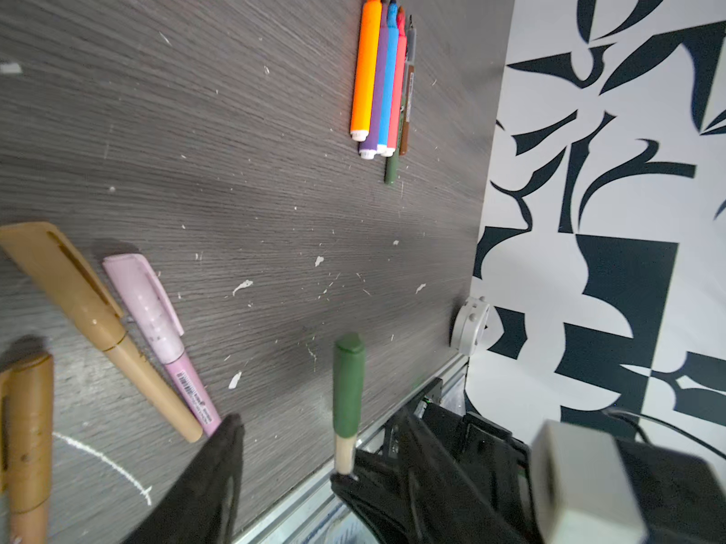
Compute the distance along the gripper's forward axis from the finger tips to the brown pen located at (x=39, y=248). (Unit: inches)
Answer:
1.7 inches.
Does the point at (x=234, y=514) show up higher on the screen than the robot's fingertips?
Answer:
No.
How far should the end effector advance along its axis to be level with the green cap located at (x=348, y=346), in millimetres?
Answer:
26 millimetres.
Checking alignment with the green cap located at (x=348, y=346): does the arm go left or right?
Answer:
Right.
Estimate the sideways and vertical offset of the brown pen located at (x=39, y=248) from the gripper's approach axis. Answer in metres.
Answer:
Left 0.103 metres and up 0.041 metres.
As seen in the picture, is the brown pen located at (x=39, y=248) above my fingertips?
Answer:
Yes.
